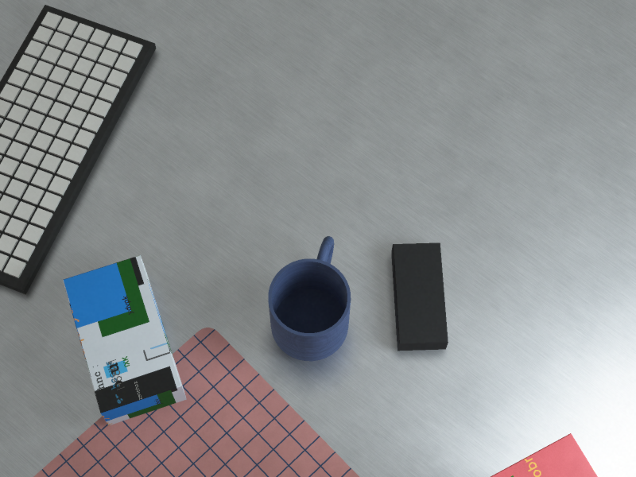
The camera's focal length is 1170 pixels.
[request] What distance is the box located at (419, 296) from the camera at? [millimeters] Answer in a sentence.
[reply] The camera's distance to the box located at (419, 296) comes out to 1116 millimeters.
[request] Estimate depth: the mug located at (310, 306). [millimeters] Answer in a sentence.
[reply] The camera is separated from the mug located at (310, 306) by 1132 millimeters.
[request] Could you estimate how far the spot at (324, 331) is from the camera? [millimeters] Answer in a sentence.
[reply] The camera is separated from the spot at (324, 331) by 1047 millimeters.
[request] What's the distance from my viewpoint to the keyboard located at (56, 128)? [millimeters] Answer in a sentence.
[reply] From the viewpoint of this photo, the keyboard located at (56, 128) is 1192 millimeters away.
